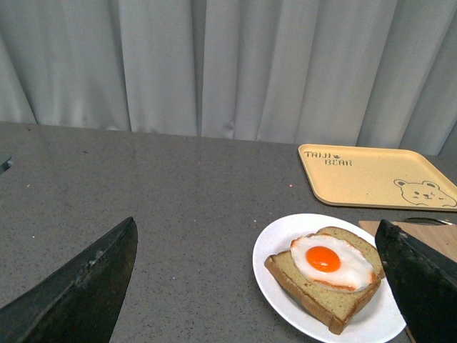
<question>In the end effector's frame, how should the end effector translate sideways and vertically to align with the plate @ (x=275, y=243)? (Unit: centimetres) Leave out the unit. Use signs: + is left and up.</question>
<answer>-5.9, -22.7</answer>
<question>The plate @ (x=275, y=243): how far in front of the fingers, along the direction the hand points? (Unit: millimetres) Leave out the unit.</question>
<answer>233</answer>
